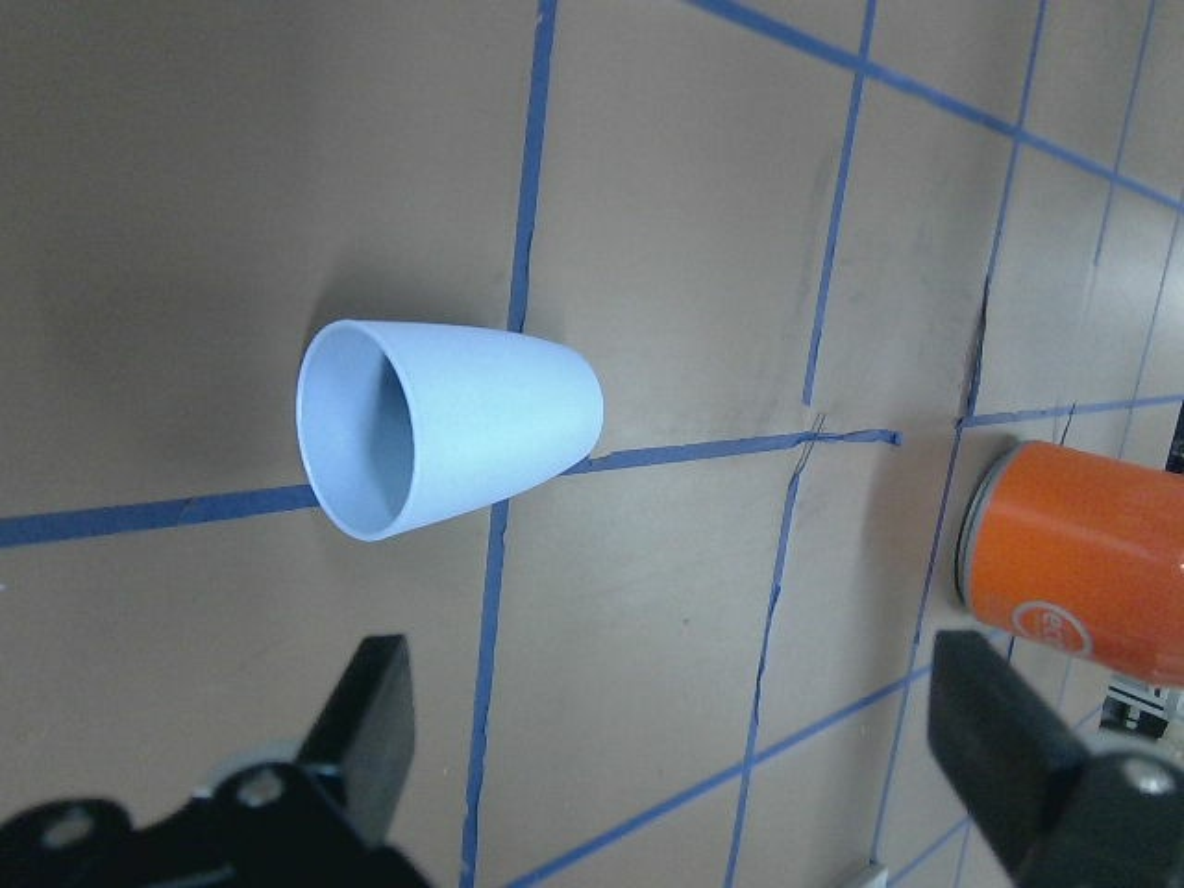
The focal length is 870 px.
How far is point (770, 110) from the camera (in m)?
0.48
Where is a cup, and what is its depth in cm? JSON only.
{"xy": [450, 430], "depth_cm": 29.2}
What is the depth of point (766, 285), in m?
0.51
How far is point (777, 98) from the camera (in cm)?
48.0
